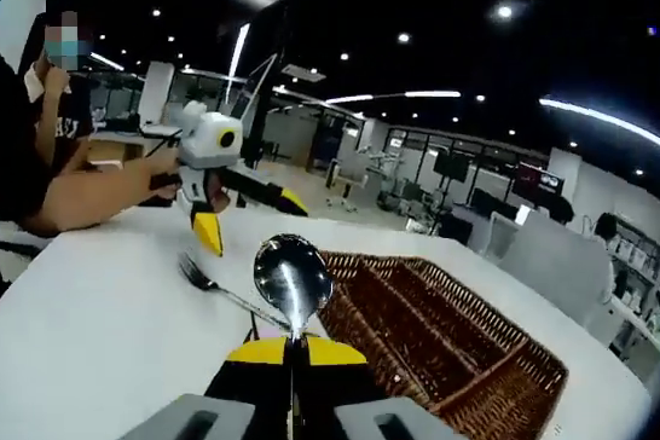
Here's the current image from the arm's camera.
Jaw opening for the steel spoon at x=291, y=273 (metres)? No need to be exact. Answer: Around 0.04 metres, I'd say.
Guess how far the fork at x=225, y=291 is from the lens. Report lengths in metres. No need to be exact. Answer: About 0.29 metres from the camera.
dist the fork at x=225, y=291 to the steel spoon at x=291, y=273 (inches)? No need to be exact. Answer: Around 7 inches.
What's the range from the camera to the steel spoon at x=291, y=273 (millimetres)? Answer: 136 millimetres or so.
